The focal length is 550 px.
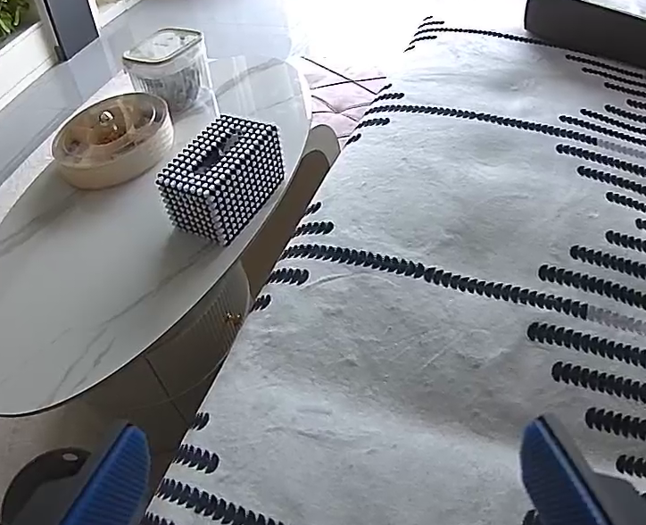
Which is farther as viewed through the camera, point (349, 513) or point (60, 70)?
point (60, 70)

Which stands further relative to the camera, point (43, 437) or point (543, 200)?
point (43, 437)

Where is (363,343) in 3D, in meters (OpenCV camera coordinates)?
(0.050, 0.099, 0.664)

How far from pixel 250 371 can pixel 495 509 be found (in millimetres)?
335

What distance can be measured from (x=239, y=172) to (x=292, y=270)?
17.1cm

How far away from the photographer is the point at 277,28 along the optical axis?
2.268 metres

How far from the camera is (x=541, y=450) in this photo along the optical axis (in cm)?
9.9

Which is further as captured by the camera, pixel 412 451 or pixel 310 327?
pixel 310 327

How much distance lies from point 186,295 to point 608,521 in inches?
29.36

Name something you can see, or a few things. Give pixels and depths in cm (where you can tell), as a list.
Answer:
- round divided tray (112, 138): 100.1 cm
- studded tissue box (221, 179): 77.5 cm
- patterned blanket (465, 257): 72.4 cm
- lidded clear container (168, 62)

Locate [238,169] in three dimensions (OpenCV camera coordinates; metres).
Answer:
(-0.125, -0.139, 0.798)

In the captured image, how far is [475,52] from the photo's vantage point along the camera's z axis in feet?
3.636

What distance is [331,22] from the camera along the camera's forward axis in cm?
224.1

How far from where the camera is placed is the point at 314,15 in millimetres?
2314

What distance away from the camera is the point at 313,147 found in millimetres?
1041

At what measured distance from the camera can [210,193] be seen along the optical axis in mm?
759

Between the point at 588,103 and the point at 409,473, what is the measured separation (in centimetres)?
79.6

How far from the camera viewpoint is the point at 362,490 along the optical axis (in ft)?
1.770
